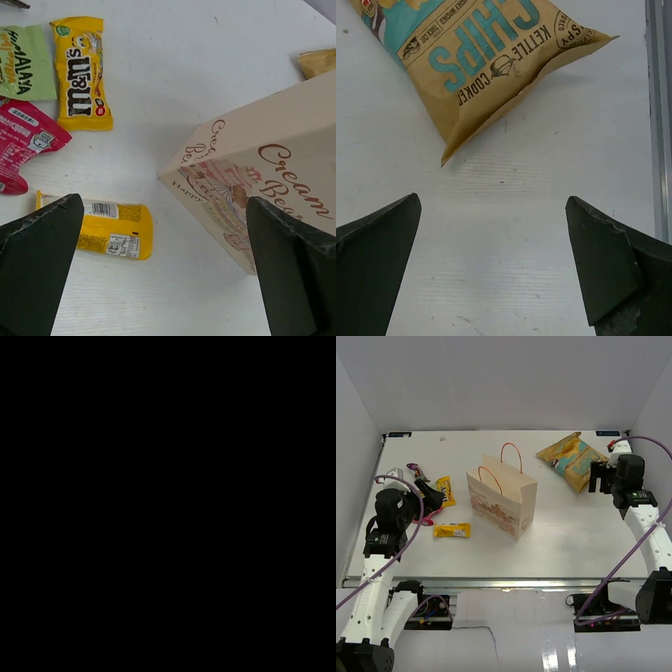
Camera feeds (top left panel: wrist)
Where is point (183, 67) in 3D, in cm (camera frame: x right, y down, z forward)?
(2.2, -14.8, 44.0)

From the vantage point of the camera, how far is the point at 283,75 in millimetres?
563

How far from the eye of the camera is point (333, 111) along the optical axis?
0.661 feet

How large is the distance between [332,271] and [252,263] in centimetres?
37.3

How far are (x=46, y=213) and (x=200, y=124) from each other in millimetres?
347

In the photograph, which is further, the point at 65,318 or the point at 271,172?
the point at 65,318

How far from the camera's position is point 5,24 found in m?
0.324

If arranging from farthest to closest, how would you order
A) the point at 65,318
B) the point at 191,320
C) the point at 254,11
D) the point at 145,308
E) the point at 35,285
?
the point at 254,11
the point at 191,320
the point at 145,308
the point at 65,318
the point at 35,285

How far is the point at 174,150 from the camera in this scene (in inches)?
16.11

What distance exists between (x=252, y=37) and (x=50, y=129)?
400mm

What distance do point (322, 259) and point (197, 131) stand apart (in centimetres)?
35.0

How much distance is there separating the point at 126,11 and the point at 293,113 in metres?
0.283

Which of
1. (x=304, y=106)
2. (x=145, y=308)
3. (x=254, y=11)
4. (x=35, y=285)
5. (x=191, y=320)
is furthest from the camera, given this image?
(x=254, y=11)

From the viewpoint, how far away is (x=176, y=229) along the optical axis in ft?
1.283

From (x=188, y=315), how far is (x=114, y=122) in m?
0.261

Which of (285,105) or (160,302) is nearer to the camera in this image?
(285,105)

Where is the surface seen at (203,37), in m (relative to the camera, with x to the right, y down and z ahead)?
(0.056, -0.206, 0.472)

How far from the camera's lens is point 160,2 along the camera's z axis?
43.9 centimetres

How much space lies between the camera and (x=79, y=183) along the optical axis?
33.9 cm

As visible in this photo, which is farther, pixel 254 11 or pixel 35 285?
pixel 254 11

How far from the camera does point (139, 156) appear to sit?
381mm

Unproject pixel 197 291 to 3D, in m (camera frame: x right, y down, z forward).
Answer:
(0.039, 0.162, 0.392)

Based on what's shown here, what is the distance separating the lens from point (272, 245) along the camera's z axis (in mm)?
109
